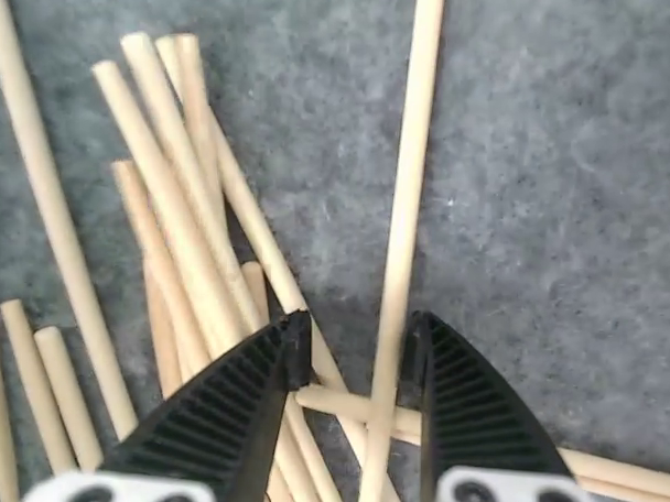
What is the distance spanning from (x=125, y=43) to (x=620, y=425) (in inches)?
6.06

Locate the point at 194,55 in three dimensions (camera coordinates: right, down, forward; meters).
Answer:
(-0.031, -0.043, 0.110)

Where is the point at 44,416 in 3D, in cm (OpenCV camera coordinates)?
(-7.5, 4.3, 13.2)

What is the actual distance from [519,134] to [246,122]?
0.06 m

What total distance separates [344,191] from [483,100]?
0.124 ft

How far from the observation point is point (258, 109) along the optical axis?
11.5cm

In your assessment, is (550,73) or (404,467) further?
(404,467)

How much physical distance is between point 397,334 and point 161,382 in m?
0.06

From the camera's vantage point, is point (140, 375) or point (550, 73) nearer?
point (550, 73)

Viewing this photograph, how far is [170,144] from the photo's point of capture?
4.39 inches

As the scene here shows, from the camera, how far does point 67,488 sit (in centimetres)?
7.3

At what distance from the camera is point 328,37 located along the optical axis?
0.11 meters

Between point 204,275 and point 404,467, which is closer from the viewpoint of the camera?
point 204,275

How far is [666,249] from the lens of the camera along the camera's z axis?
120 millimetres

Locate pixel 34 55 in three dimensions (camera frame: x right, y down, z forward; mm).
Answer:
(-67, -44, 113)

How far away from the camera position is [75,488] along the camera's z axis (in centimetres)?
7.3

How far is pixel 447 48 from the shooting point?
0.361ft

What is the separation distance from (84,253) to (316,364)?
63mm

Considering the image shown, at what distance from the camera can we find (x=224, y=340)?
0.12 metres

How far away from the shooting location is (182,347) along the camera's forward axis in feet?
0.41

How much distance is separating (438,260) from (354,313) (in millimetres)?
25
